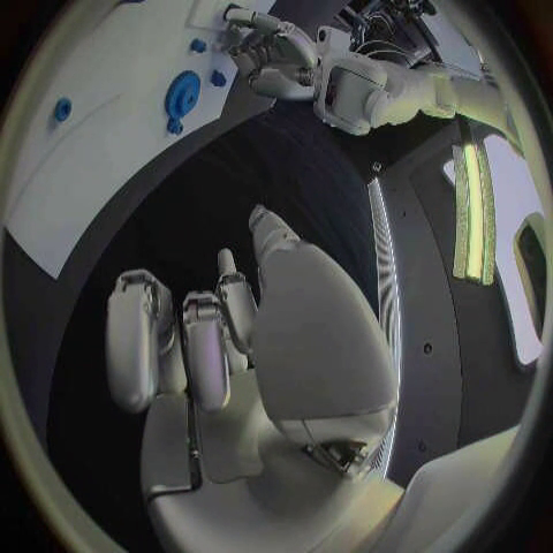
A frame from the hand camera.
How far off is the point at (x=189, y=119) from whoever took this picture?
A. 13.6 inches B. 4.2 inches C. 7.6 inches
C
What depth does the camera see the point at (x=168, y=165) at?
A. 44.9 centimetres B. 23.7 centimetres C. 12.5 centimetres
B
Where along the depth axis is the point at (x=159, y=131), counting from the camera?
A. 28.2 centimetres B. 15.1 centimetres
B
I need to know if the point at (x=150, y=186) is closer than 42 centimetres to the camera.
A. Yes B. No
A
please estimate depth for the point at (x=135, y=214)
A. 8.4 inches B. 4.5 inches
A
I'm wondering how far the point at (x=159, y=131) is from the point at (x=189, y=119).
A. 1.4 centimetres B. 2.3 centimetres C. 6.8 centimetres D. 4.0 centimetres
C
